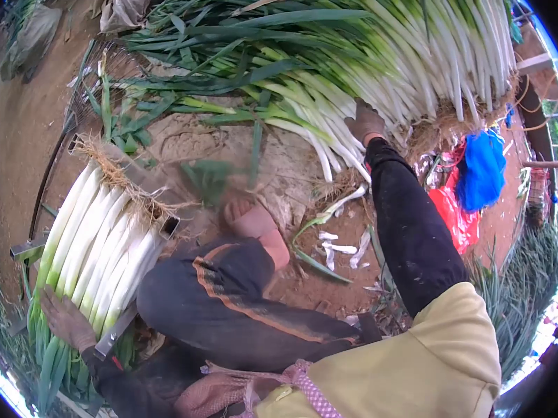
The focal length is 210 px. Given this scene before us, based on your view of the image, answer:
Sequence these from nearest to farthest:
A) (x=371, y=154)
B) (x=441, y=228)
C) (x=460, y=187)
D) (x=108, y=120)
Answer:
(x=441, y=228) → (x=371, y=154) → (x=108, y=120) → (x=460, y=187)

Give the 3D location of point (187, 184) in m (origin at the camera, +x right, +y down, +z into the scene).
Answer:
(-0.281, -0.074, 0.615)

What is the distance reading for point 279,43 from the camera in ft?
1.436

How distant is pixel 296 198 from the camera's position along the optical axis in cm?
65.4

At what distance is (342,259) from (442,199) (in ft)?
1.419

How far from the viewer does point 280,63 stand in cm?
45.8

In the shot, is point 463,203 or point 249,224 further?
point 463,203

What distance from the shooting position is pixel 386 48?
0.395m

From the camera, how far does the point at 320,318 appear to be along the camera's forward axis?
1.152 ft

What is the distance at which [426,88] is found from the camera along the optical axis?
0.404 m

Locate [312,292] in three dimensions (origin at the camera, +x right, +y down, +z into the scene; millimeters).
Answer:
(124, 300, 719)

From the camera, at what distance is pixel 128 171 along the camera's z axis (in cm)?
36.2

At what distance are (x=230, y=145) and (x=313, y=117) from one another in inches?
10.37

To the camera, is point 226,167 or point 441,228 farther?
point 226,167

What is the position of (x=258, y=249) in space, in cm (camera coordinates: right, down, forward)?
(-4.3, 8.6, 44.2)

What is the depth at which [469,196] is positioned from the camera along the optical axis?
2.308 ft

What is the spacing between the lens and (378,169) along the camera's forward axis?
37.4 centimetres

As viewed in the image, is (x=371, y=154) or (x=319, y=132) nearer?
(x=371, y=154)

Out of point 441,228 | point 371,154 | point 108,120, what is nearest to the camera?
point 441,228

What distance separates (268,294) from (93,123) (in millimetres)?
938

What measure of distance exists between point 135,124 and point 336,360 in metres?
0.787

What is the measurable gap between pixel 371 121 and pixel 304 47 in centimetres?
27.1

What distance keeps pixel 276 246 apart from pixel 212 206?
0.227 m
